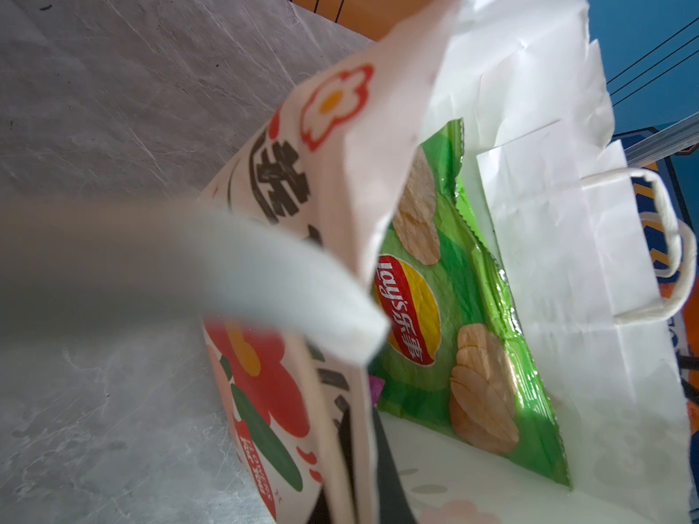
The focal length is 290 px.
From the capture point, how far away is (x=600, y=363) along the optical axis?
14.6 centimetres

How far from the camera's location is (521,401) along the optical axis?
152mm

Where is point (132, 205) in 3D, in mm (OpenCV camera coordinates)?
(-212, -52, 296)

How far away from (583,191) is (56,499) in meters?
0.401

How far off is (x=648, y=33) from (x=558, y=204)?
0.604m

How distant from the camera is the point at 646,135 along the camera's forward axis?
673 mm

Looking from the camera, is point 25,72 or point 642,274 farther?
point 25,72

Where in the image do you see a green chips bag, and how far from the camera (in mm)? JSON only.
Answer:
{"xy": [451, 317], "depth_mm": 170}

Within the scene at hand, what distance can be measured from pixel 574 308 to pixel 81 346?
0.364m

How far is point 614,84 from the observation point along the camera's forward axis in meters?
0.552

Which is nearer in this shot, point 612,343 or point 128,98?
point 612,343

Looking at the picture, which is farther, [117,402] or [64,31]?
[64,31]

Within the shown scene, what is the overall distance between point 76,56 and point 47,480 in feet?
1.193

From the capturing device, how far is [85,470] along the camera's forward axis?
242mm

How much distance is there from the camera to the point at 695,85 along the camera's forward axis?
544 mm

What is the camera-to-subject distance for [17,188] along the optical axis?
26.8 centimetres

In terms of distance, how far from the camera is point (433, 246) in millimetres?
170

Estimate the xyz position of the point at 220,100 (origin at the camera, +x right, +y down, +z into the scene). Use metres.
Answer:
(-0.153, -0.181, 0.356)
